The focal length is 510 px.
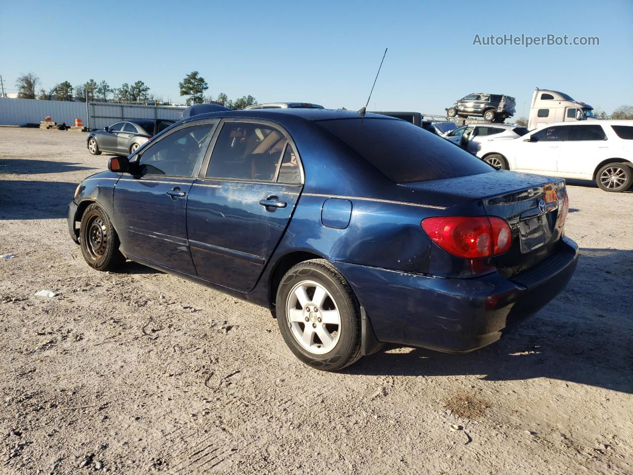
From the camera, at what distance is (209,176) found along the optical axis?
389 centimetres

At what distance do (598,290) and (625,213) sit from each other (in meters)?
5.55

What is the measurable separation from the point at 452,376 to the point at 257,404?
1.25 meters

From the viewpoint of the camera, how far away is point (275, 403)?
2846mm

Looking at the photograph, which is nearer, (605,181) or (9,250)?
(9,250)

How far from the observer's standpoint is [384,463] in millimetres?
2355

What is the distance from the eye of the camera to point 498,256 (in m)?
2.75

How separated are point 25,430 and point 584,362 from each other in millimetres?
3343

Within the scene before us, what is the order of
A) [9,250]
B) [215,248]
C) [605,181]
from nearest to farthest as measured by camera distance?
[215,248] < [9,250] < [605,181]

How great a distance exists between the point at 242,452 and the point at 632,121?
44.2 feet

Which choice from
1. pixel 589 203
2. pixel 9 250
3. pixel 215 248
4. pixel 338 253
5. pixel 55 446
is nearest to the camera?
pixel 55 446

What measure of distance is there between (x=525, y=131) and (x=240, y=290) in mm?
17981

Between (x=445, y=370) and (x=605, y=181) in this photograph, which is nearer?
(x=445, y=370)

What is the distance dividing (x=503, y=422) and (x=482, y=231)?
3.35ft

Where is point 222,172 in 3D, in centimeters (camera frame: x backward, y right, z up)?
(-383, -71, 49)

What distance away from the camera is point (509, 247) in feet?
9.23

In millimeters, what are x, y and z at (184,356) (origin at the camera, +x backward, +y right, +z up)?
(-3373, -873, -791)

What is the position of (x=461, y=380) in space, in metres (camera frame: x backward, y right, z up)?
(-3.16, 0.90, -0.89)

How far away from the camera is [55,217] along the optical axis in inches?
300

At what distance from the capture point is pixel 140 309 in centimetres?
417

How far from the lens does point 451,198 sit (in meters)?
2.74

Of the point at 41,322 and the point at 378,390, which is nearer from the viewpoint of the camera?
the point at 378,390

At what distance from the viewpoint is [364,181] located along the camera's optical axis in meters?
2.99
